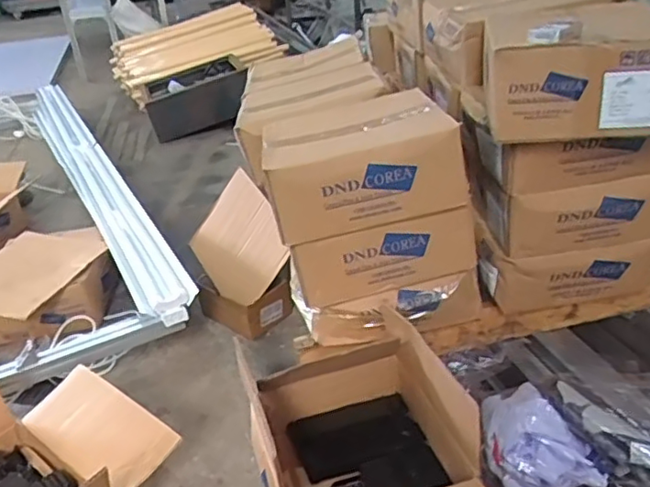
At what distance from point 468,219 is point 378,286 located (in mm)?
191

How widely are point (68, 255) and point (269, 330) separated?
1.787ft

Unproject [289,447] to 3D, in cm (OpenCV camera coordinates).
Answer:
(-6.7, 38.2, 112.6)

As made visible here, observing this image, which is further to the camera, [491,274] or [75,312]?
[75,312]

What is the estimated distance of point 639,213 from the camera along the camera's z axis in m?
1.050

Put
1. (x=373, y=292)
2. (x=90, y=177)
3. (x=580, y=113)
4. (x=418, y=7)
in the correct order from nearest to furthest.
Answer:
1. (x=580, y=113)
2. (x=373, y=292)
3. (x=418, y=7)
4. (x=90, y=177)

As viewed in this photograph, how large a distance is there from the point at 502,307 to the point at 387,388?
0.270 meters

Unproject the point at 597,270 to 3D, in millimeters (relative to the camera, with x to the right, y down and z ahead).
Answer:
(499, 50, 1102)

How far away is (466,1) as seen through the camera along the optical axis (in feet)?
4.805

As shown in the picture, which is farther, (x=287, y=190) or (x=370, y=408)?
(x=370, y=408)

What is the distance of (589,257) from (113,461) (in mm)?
876

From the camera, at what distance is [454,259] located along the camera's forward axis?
103.1 cm

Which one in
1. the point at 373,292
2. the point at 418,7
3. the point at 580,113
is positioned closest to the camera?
the point at 580,113

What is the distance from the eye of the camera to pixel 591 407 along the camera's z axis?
37.39 inches

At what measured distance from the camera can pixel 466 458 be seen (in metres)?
0.906

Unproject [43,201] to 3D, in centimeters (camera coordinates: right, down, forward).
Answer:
(-105.3, -15.6, 225.0)

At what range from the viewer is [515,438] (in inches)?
36.79

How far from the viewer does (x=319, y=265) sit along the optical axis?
3.284ft

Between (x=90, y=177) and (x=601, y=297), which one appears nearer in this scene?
(x=601, y=297)

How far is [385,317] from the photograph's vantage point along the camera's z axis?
1.060 m

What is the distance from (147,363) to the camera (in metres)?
1.341

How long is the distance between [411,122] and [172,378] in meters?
0.740

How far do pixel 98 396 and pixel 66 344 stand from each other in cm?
25.3
